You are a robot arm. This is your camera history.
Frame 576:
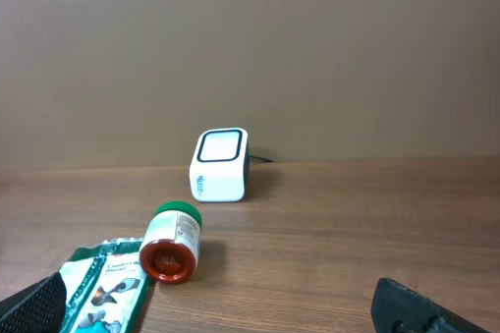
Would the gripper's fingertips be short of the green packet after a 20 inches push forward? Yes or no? no
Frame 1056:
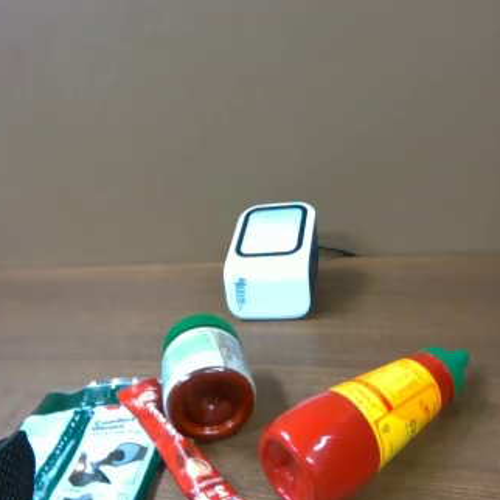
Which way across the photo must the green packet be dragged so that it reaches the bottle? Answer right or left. right
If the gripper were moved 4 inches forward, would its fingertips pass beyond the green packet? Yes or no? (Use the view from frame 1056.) no
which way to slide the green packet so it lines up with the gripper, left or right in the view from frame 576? right
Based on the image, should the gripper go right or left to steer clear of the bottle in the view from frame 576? right
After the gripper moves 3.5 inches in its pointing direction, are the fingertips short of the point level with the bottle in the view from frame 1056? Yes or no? yes
